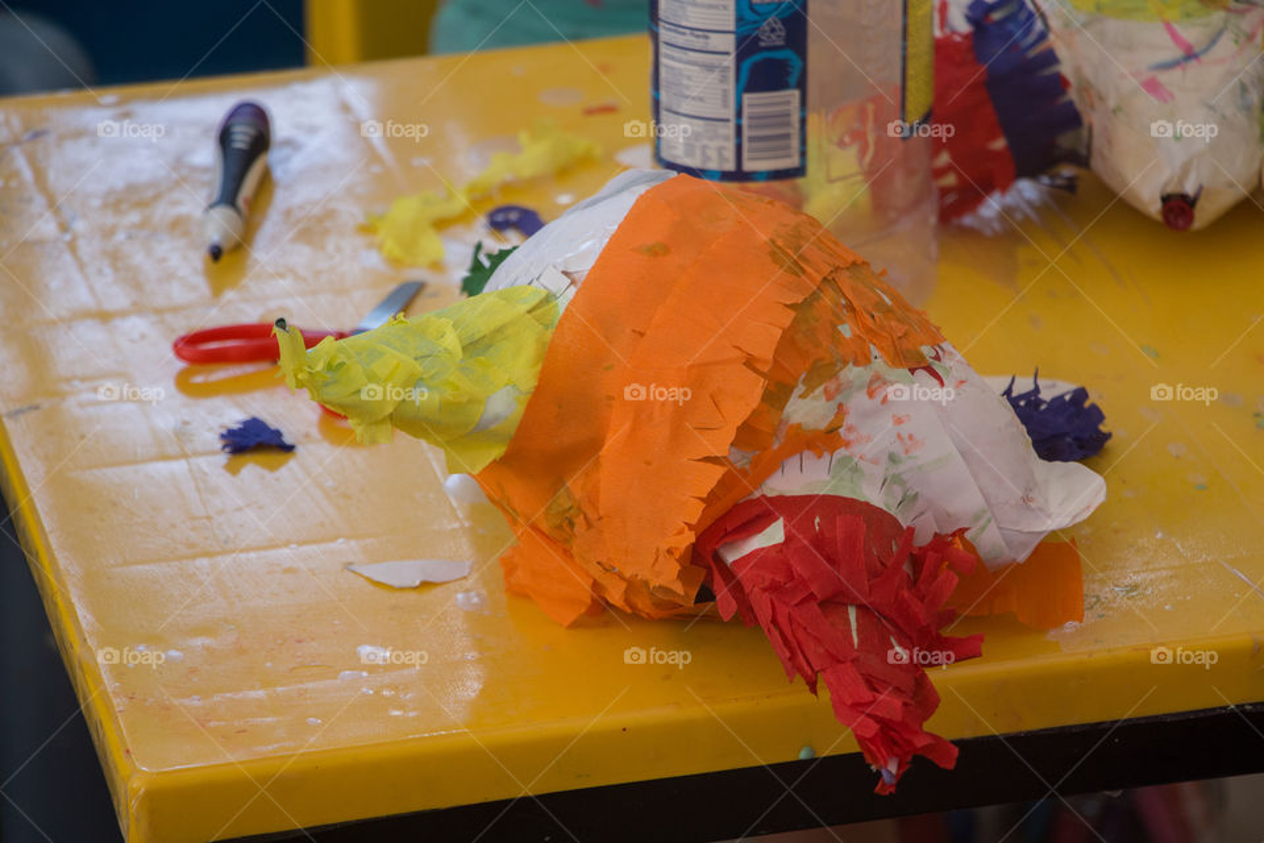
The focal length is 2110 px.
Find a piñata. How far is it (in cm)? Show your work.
Location: (726, 441)
Endpoints: (278, 329), (1075, 593)
Apparent size = √((1075 - 278)² + (593 - 329)²) = 840 px
Physical size ≈ 28.7 cm
Depth = focal length × physical size / apparent size = 2110 × 28.7 / 840 = 72.1 cm
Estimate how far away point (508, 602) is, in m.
0.788
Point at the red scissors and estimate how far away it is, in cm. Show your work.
Location: (263, 339)
Endpoints: (177, 354), (424, 283)
Apparent size = √((424 - 177)² + (354 - 283)²) = 257 px
Physical size ≈ 11.6 cm
Depth = focal length × physical size / apparent size = 2110 × 11.6 / 257 = 95.2 cm
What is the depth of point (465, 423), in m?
0.717
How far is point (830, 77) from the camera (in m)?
0.951
